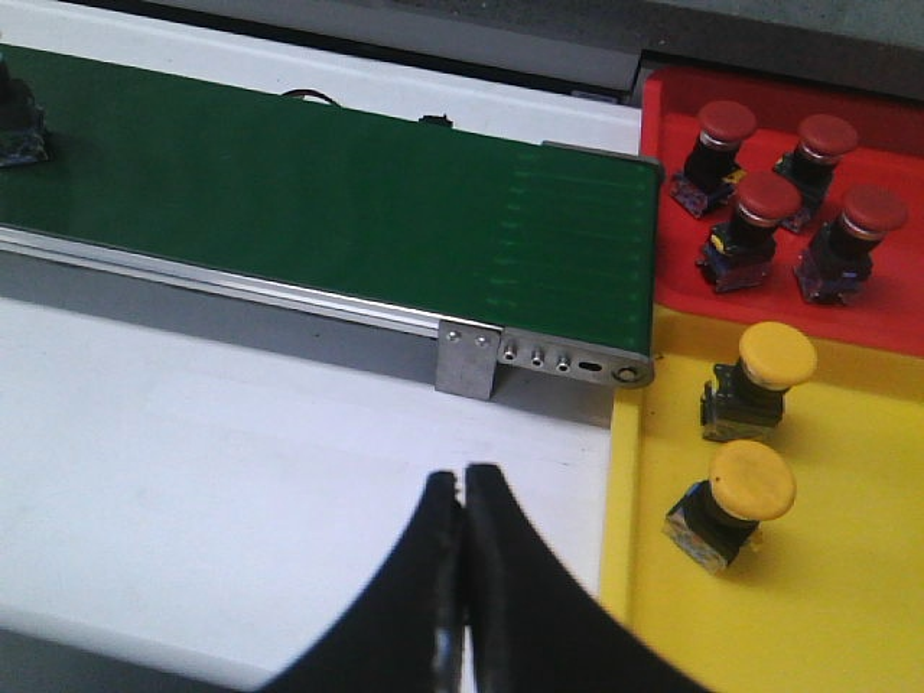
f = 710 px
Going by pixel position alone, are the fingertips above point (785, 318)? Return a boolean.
False
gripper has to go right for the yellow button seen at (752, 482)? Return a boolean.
True
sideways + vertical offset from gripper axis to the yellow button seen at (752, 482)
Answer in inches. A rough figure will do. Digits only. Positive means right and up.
[5, -4]
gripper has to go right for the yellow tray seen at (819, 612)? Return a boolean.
True
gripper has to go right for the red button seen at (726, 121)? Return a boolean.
True
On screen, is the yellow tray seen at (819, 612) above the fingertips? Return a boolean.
False
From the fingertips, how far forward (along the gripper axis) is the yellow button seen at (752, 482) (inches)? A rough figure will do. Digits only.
7
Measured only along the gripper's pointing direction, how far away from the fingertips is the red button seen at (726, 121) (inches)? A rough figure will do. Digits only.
15
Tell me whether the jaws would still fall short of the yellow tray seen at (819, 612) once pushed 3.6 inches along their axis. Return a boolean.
True
